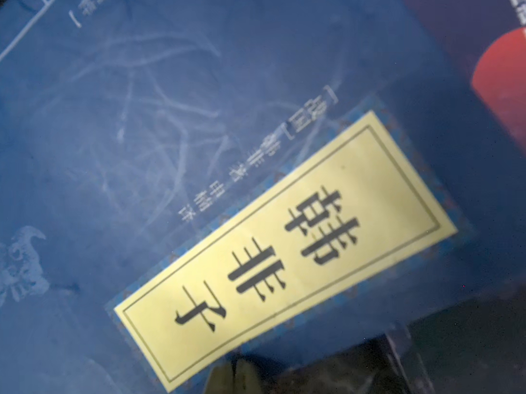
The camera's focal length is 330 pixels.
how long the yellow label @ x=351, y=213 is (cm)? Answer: About 8.2 cm, I think.
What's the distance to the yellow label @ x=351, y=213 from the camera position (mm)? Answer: Roughly 75 mm.
